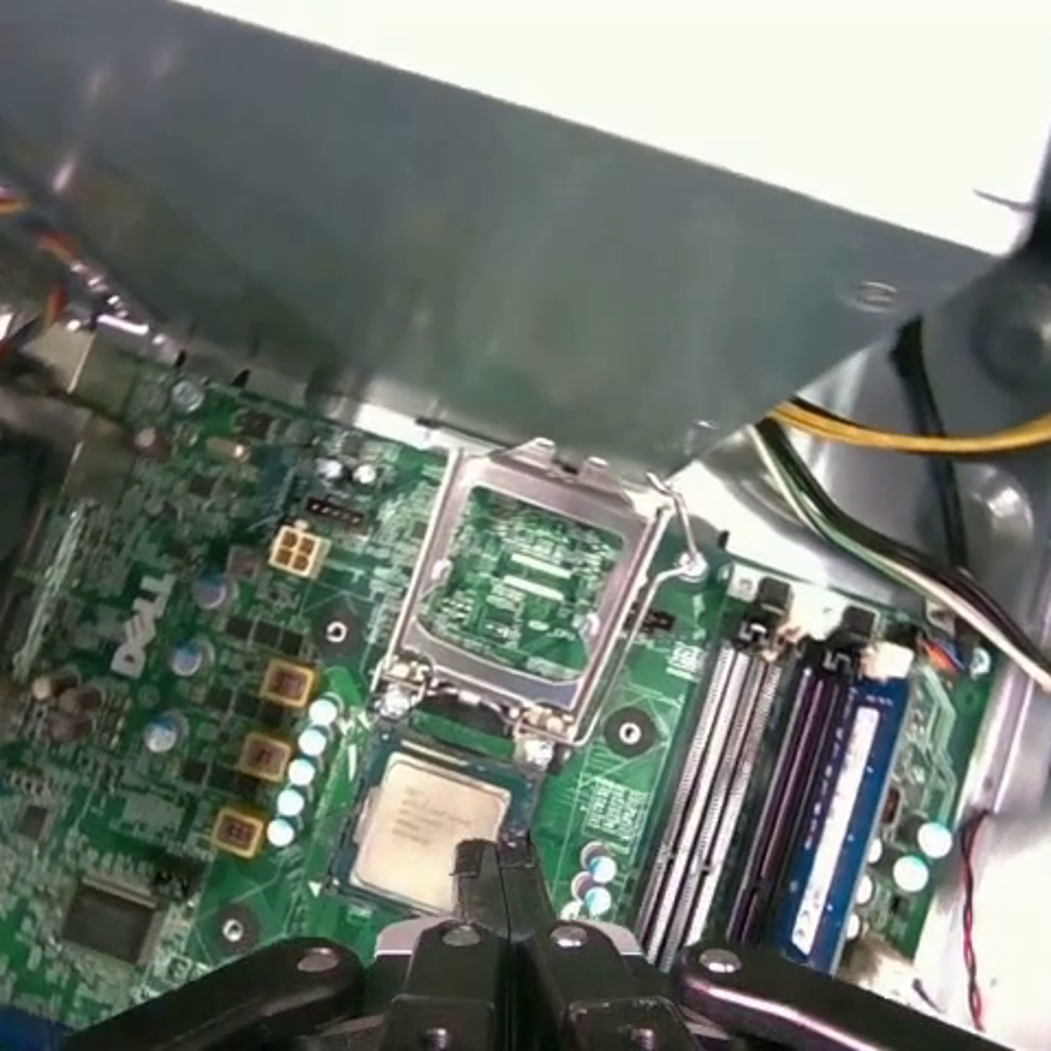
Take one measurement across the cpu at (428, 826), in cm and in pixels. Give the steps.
Real size ≈ 3.2 cm
Edges: (402, 898), (449, 771)
Apparent size = √((449 - 402)² + (898 - 771)²) = 135 px
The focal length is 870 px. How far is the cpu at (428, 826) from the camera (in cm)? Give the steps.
Distance = focal length · real size / apparent size = 870 · 3.2 / 135 = 20.6 cm
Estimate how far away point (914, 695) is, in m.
0.180
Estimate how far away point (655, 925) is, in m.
0.204
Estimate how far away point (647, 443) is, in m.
0.176
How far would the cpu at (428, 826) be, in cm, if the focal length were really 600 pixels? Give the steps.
Distance = focal length · real size / apparent size = 600 · 3.2 / 135 = 14.2 cm
